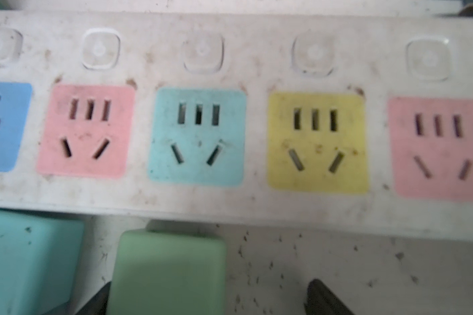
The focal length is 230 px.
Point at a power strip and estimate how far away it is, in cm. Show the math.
Position in the image: (206, 205)
Endpoints: (217, 222), (220, 15)
Span in pixels = √((220 - 217)² + (222 - 15)²) = 207 px
Actual span ≈ 7.5 cm
Distance = focal length · actual span / span in pixels = 230 · 7.5 / 207 = 8.3 cm
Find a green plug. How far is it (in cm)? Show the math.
Position in the image: (164, 296)
Endpoints: (108, 297), (224, 301)
Span in pixels = √((224 - 108)² + (301 - 297)²) = 116 px
Actual span ≈ 3.9 cm
Distance = focal length · actual span / span in pixels = 230 · 3.9 / 116 = 7.7 cm
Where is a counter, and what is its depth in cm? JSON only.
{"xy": [381, 296], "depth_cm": 9.6}
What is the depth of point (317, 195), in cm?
7.6
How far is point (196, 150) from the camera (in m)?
0.081
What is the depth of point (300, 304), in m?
0.097
